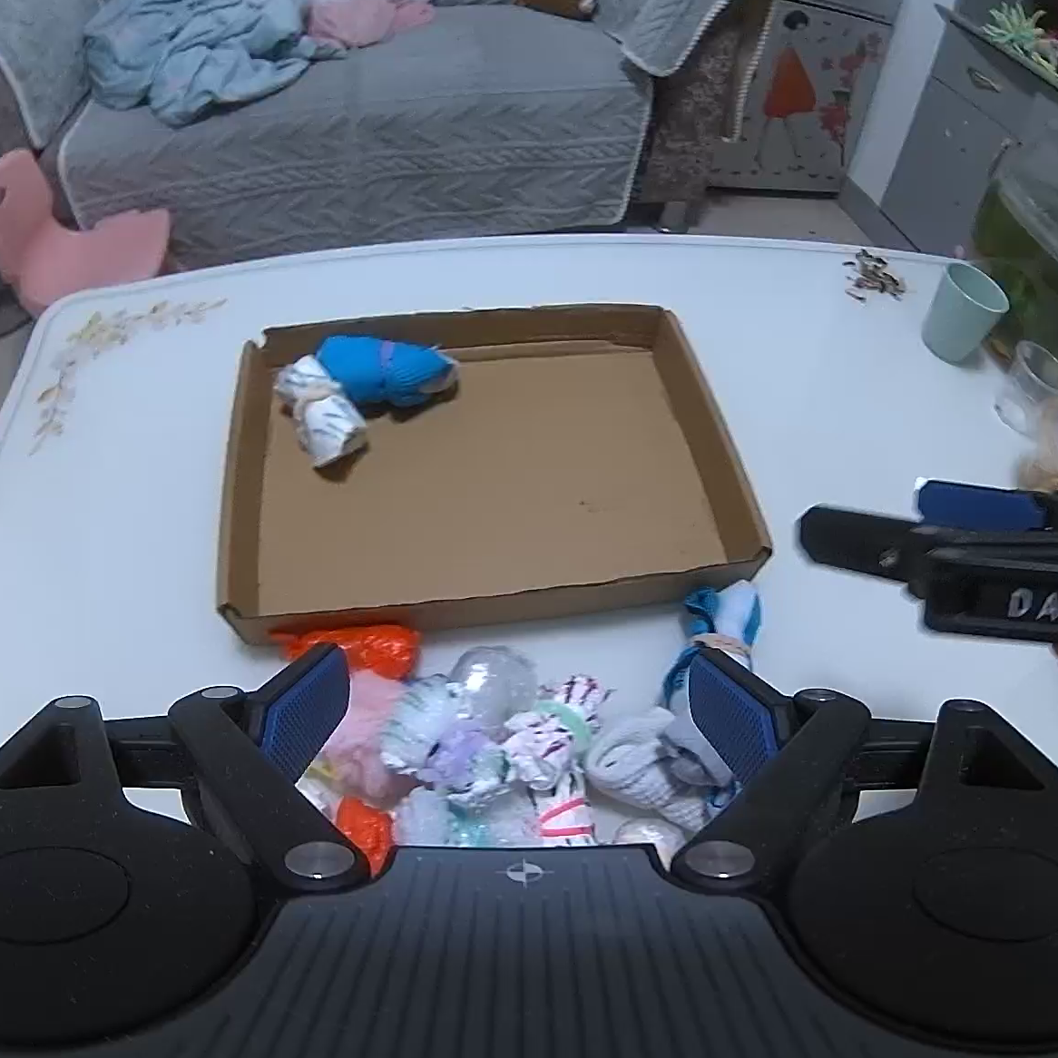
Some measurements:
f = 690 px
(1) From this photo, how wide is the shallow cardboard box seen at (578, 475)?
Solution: 12 inches
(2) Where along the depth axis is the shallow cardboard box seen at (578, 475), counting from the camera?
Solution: 17 inches
